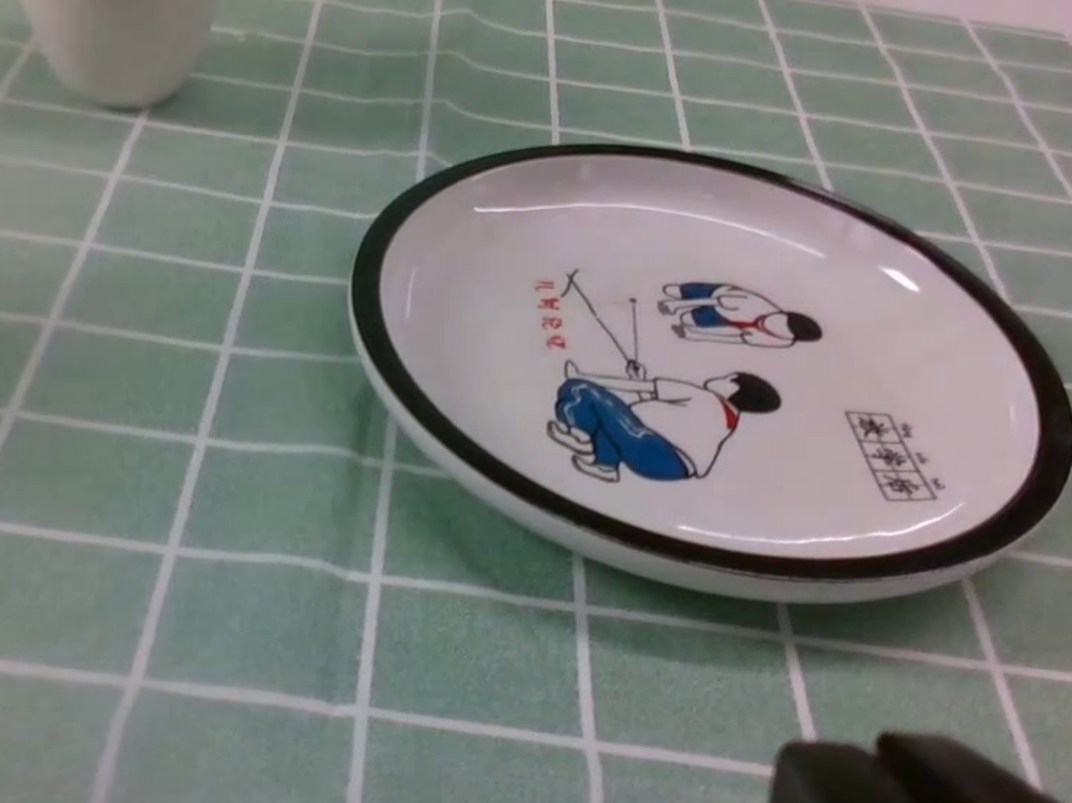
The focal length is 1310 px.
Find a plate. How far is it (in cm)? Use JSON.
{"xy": [684, 353], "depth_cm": 38.0}
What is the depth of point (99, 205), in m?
0.410
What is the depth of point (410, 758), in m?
0.273
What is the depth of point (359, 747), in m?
0.273
